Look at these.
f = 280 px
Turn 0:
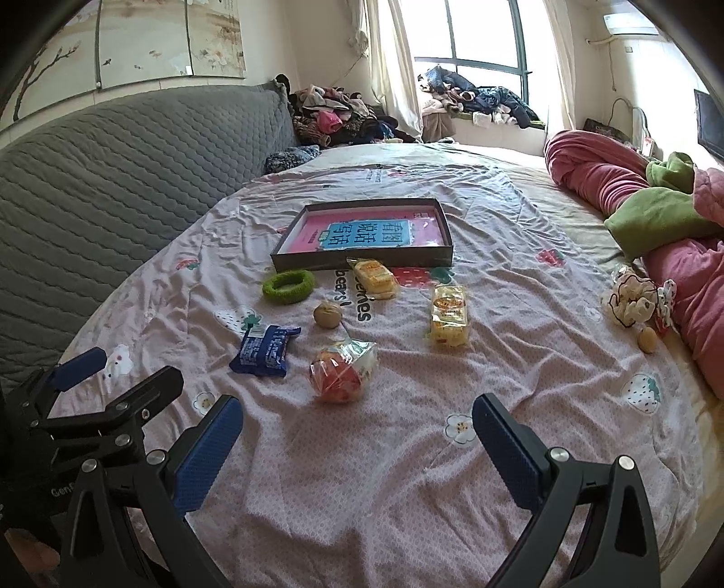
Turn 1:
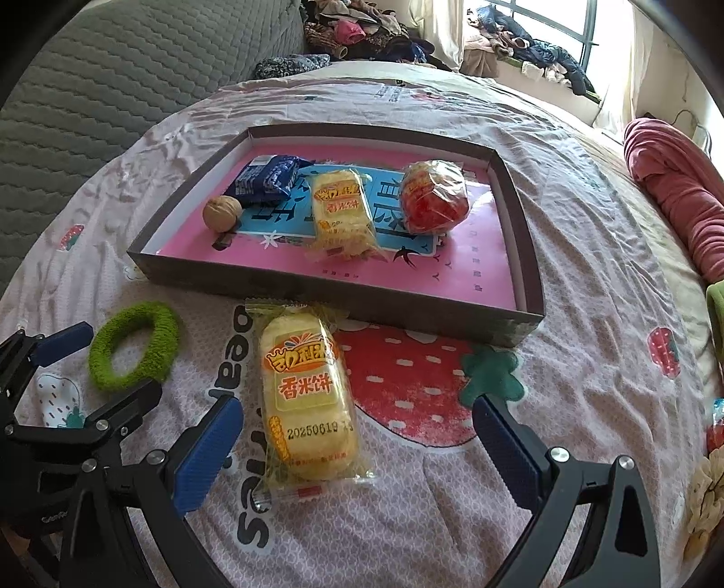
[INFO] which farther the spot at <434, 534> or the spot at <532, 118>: spot at <532, 118>
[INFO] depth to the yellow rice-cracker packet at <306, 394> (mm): 114
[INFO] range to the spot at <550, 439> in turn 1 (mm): 118
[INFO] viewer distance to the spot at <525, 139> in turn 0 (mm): 2095
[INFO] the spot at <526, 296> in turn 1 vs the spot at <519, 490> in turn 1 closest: spot at <519, 490> in turn 1
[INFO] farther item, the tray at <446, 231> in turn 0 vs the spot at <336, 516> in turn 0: tray at <446, 231> in turn 0
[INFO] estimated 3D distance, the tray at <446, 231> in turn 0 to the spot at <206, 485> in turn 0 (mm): 497
